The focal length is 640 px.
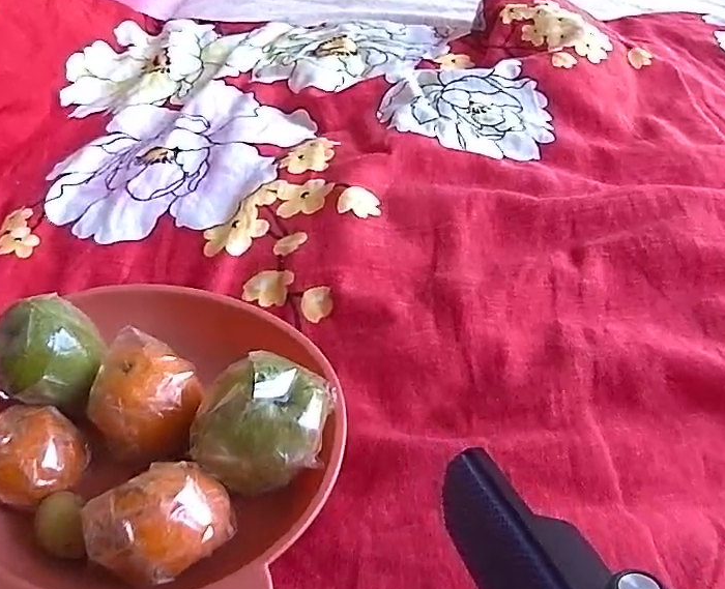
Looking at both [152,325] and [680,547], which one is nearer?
[680,547]

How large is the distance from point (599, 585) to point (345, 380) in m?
0.16

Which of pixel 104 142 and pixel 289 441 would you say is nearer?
pixel 289 441

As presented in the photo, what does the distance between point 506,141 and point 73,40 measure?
1.096ft

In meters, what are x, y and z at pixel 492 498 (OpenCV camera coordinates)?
(0.023, 0.033, 0.100)

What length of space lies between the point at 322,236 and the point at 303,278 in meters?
0.02

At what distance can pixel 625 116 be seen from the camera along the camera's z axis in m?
0.36

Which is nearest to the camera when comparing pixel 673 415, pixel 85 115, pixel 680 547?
pixel 680 547

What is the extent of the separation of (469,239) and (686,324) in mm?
101

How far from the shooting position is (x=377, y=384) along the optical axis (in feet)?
0.75

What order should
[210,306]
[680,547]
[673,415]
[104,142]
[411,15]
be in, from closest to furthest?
[680,547]
[673,415]
[210,306]
[104,142]
[411,15]

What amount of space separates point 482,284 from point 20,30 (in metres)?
0.38

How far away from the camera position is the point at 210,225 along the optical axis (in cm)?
29.4

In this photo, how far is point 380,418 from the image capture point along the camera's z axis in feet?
0.71

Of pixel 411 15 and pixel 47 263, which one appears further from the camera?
pixel 411 15

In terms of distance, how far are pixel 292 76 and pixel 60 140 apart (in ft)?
0.54

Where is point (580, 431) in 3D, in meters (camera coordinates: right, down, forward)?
(0.075, 0.045, 0.203)

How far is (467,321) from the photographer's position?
238mm

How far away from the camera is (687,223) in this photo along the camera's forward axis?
0.26 m

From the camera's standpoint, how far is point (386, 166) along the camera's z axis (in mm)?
308

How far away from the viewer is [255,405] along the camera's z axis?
181mm

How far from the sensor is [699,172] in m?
0.31

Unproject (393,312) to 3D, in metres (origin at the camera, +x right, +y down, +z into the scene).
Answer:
(0.012, 0.007, 0.246)
